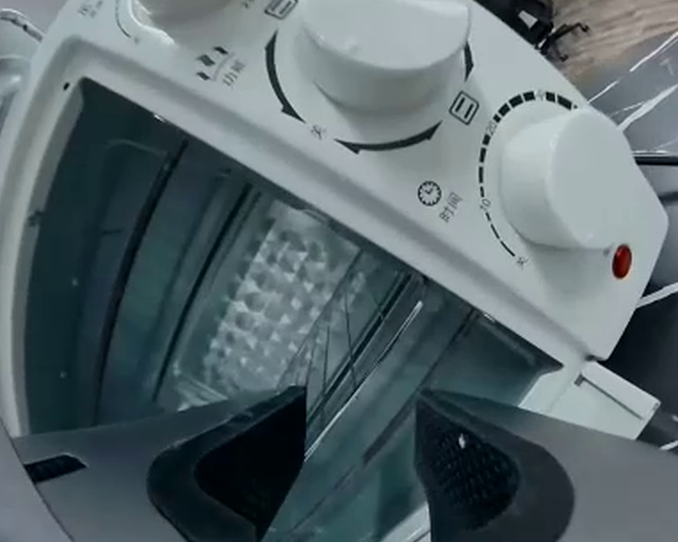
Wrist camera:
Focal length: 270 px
Give the depth of the point at (x=456, y=400) relative to the camera. Use cm. Answer: 7.9
Please report the distance between the lens and the point at (x=502, y=240). Use cm. Answer: 6.3
Guess how far the point at (x=234, y=230) is from the lens. Use cm. Answer: 26.9
i need the depth for the point at (x=495, y=374)
Use cm. Answer: 11.5
